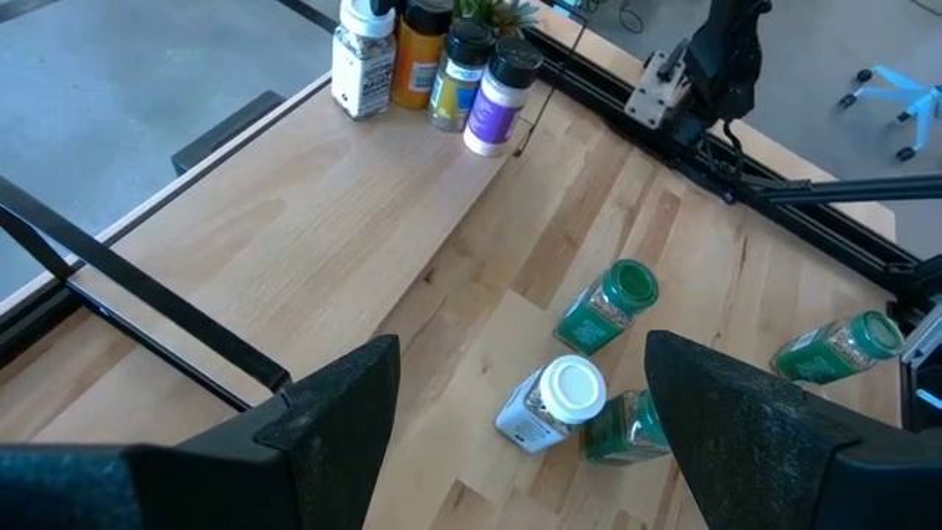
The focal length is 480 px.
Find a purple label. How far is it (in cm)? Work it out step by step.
Pixel: (492, 118)
Opposite edges: (471, 111), (511, 127)
Apparent size = sqrt((511 - 471)**2 + (127 - 111)**2) = 43 px
True size ~ 4.1 cm
Distance = focal length * true size / apparent size = 480 * 4.1 / 43 = 45.8 cm
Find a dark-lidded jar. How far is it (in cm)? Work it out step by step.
Pixel: (620, 295)
Opposite edges: (587, 288), (627, 327)
Apparent size = sqrt((627 - 587)**2 + (327 - 288)**2) = 56 px
True size ~ 4.6 cm
Distance = focal length * true size / apparent size = 480 * 4.6 / 56 = 39.4 cm
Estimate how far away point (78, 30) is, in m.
1.477
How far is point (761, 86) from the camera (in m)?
2.493
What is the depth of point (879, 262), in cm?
64.5
